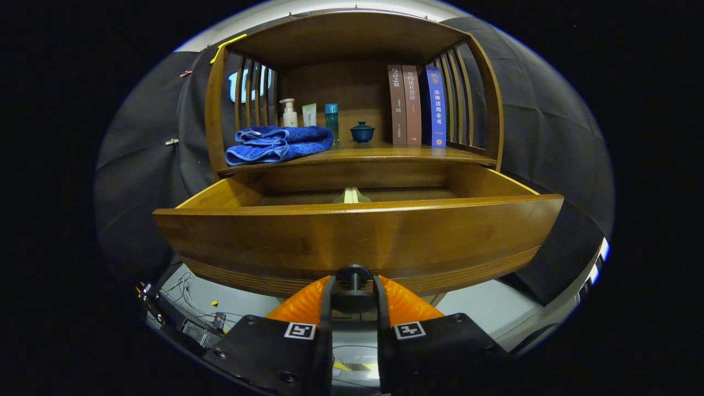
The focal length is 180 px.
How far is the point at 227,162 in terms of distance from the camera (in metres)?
0.286

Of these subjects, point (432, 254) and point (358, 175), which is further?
point (358, 175)

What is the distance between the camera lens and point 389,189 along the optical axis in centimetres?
39.5

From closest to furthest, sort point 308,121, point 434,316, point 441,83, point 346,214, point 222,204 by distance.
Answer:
1. point 434,316
2. point 346,214
3. point 222,204
4. point 441,83
5. point 308,121

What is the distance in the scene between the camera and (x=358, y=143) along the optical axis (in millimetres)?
466

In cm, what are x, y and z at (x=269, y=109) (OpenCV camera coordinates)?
(-27.1, -34.8, 44.1)

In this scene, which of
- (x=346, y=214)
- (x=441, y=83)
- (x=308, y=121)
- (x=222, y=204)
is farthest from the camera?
(x=308, y=121)

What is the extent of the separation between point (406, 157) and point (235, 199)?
32.9cm

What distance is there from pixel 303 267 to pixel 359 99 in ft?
1.894

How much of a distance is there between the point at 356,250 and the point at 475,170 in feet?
0.977

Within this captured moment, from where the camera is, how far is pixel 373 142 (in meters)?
0.485

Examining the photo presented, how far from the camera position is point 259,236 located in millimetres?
132

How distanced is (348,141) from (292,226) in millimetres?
491

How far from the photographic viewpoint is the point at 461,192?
34.0cm

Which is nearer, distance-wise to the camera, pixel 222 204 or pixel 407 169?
pixel 222 204

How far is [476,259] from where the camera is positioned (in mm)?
141

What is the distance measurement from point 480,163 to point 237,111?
0.521 m

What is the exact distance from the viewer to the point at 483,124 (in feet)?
2.025

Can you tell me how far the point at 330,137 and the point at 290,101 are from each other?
0.226 meters

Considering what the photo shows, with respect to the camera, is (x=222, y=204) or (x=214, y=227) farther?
(x=222, y=204)

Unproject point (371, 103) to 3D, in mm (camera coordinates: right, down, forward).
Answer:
(51, -382, 496)

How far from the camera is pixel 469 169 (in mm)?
302

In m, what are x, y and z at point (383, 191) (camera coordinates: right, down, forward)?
(0.061, -0.036, 0.389)
